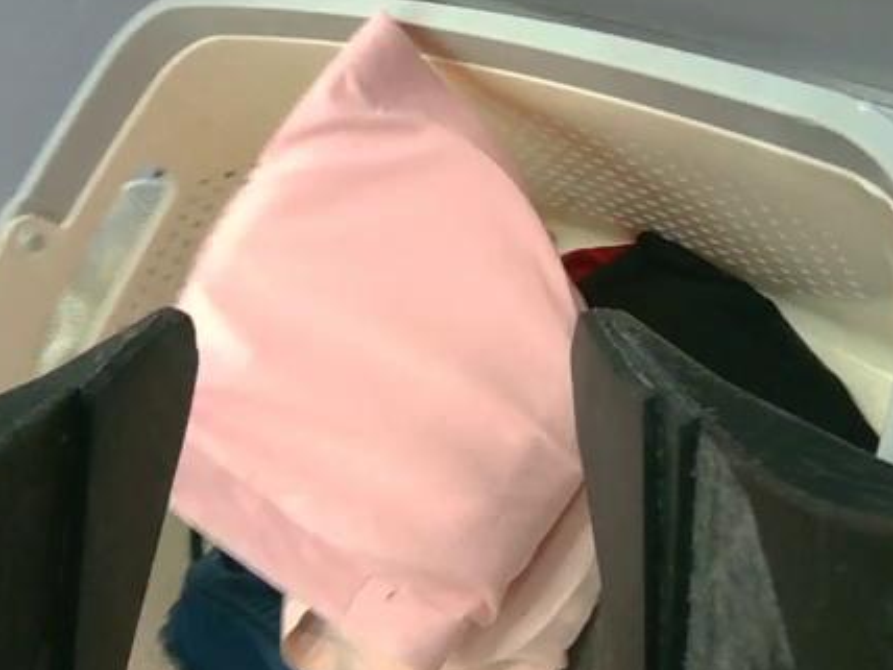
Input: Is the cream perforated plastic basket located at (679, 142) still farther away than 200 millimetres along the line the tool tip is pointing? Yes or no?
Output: No.
